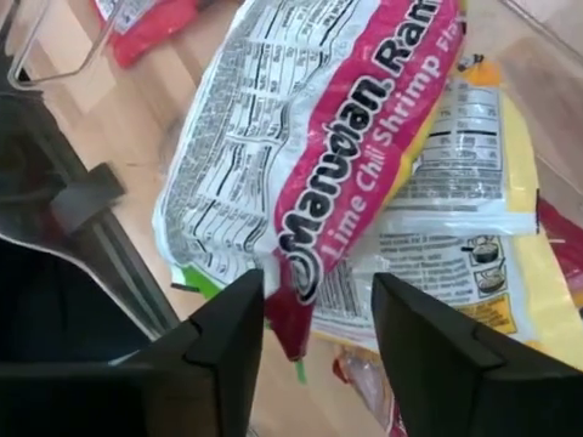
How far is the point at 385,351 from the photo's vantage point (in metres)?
0.09

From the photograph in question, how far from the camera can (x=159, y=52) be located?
9.11 inches

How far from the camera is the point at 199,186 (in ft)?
0.41

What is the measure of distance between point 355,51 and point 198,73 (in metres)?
0.15

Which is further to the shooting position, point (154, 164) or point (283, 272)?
point (154, 164)

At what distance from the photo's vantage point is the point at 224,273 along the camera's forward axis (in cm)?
11.9

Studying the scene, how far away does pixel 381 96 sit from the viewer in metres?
0.10

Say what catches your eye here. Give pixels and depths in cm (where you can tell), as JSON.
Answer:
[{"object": "container", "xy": [28, 182]}, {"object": "yellow packet", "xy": [477, 243], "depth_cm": 12.4}]

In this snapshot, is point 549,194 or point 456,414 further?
point 549,194

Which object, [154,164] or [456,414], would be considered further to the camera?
[154,164]

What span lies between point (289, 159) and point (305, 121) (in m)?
0.01

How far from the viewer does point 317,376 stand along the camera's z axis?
23.9 centimetres

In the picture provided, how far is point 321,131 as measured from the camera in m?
0.10

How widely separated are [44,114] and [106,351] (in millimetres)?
435

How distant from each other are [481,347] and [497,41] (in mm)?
170

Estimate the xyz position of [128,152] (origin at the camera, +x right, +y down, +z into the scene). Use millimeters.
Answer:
(-104, -42, 249)

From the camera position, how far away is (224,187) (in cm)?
11.8

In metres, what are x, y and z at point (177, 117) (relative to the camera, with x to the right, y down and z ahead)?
(-0.068, -0.061, 0.235)
